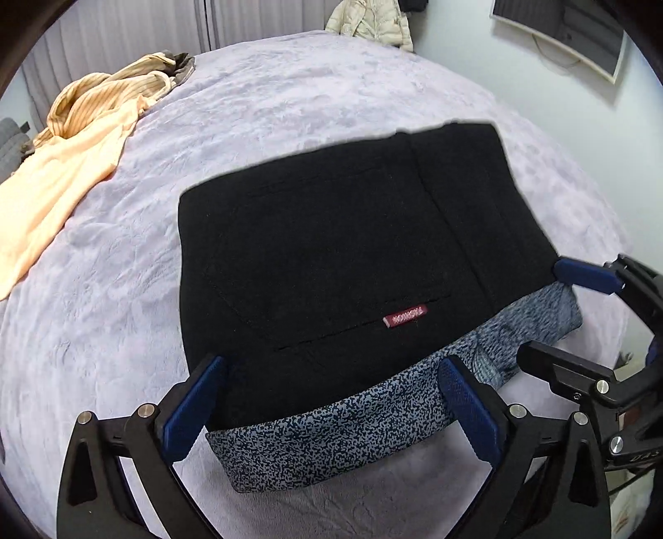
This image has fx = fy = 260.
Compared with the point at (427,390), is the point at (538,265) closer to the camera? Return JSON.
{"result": false}

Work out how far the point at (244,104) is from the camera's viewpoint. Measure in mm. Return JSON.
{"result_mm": 349}

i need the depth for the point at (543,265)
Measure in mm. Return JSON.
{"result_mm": 133}

